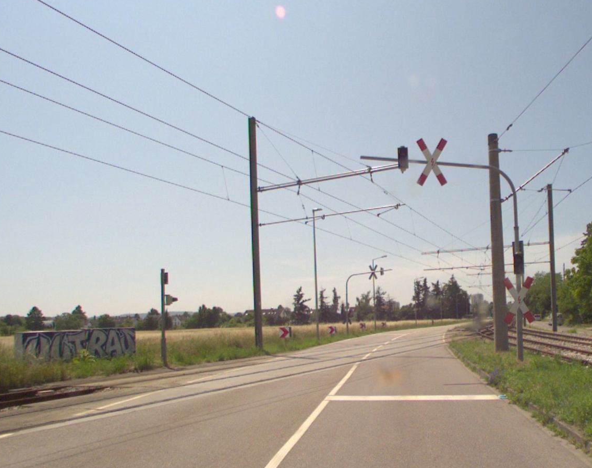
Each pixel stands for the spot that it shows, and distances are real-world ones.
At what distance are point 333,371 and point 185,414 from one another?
19.9 ft

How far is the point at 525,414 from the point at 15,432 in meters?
7.21

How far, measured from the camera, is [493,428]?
20.0ft

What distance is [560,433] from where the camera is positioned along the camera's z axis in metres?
5.54

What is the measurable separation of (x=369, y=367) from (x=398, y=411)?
679cm

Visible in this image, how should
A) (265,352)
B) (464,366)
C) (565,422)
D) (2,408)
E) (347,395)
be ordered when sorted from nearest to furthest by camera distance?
1. (565,422)
2. (347,395)
3. (2,408)
4. (464,366)
5. (265,352)

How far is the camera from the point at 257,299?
23.6 meters

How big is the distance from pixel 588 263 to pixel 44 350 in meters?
45.4

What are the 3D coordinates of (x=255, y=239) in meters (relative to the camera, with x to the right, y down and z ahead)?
(-1.65, 0.31, 24.01)

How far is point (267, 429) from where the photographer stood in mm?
6655

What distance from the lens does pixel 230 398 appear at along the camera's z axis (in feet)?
30.5

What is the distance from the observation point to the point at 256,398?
921 cm

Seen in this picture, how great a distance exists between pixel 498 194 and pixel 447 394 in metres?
9.67

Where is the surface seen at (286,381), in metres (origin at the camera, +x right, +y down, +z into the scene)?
(-0.18, 3.33, 11.40)

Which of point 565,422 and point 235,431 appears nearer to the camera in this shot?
point 565,422

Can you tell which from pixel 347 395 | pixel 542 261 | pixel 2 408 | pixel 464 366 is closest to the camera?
pixel 347 395

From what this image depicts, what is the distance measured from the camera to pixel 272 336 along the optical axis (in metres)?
27.3

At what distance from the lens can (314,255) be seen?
3377 cm

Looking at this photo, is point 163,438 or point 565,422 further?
point 163,438

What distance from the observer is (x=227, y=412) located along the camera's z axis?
7.98m

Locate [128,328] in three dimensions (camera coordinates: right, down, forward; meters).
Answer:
(-5.89, 3.47, 19.25)

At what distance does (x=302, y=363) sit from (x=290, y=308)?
8927 mm

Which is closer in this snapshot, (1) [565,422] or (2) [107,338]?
(1) [565,422]
